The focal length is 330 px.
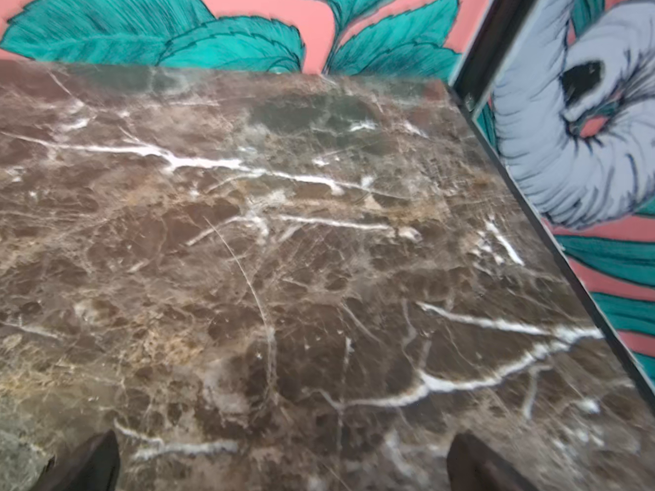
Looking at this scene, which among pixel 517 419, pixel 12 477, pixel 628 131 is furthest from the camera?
pixel 628 131

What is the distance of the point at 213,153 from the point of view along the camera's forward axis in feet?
0.878

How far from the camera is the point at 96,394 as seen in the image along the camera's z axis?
0.148m

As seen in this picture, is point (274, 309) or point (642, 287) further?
point (642, 287)

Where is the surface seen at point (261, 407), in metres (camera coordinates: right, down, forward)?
(-0.035, 0.077, 0.164)

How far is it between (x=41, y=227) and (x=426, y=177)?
292 millimetres

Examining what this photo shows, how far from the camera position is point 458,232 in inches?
10.49

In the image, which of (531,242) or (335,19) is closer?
(531,242)

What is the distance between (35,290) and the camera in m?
0.171

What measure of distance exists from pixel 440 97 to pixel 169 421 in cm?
38.1

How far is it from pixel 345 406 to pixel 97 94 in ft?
1.073

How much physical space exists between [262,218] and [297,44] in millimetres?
250

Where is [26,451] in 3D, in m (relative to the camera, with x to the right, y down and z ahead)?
(-0.137, 0.087, 0.129)

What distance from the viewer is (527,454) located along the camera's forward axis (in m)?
0.181

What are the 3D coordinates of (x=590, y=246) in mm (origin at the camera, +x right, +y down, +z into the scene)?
(225, 1, 328)

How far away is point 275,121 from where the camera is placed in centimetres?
30.8

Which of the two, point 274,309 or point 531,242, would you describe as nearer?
point 274,309

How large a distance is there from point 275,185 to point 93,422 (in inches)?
7.22

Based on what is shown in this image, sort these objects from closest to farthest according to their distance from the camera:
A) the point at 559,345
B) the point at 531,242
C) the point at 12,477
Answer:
the point at 12,477 < the point at 559,345 < the point at 531,242

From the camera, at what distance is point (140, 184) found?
9.19 inches

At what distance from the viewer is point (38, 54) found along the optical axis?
33.2cm

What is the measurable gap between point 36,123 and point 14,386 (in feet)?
0.699

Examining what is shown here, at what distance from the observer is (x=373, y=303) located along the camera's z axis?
0.214m
